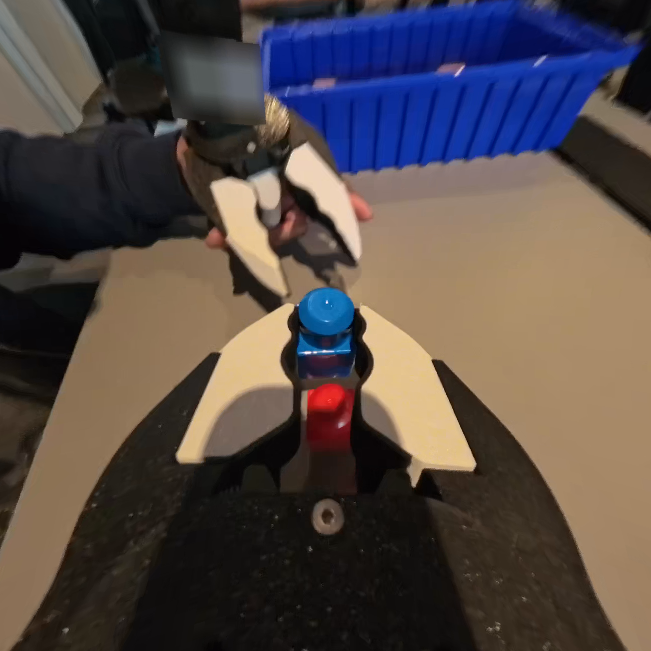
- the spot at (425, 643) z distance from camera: 3.8 cm.
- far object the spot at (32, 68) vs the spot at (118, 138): The spot at (32, 68).
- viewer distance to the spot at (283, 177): 22.0 cm.
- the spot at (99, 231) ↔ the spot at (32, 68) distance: 327.1 cm.
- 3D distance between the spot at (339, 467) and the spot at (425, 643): 15.9 cm.
